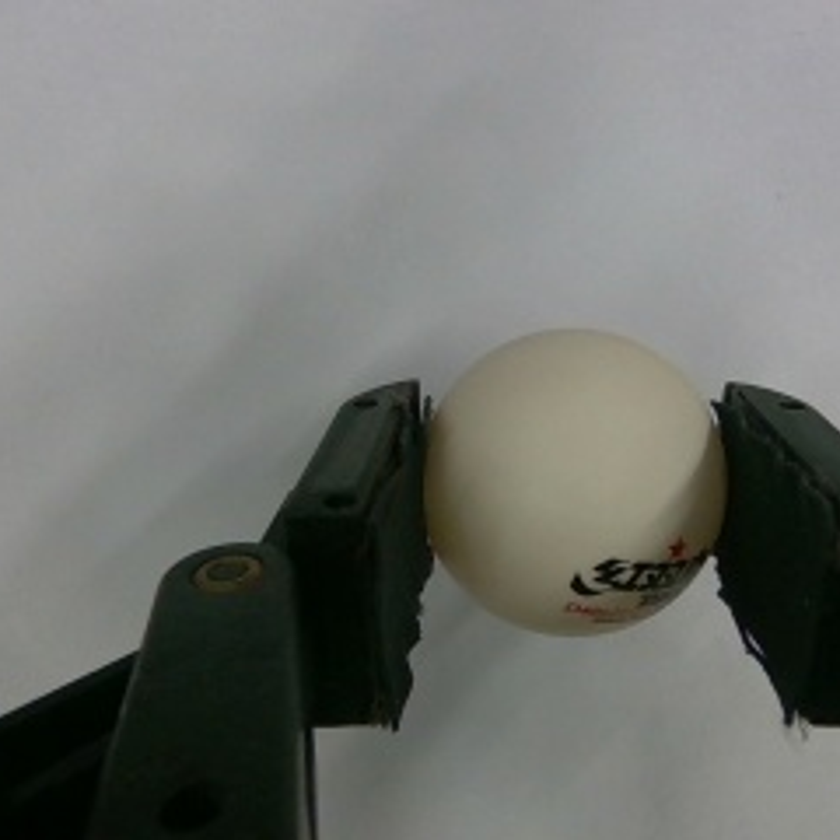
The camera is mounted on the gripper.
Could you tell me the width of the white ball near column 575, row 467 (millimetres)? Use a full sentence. The physical width of the white ball near column 575, row 467 comes out to 32 millimetres.
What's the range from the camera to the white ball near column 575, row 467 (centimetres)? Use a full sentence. In camera coordinates, the white ball near column 575, row 467 has a depth of 7.7 centimetres.
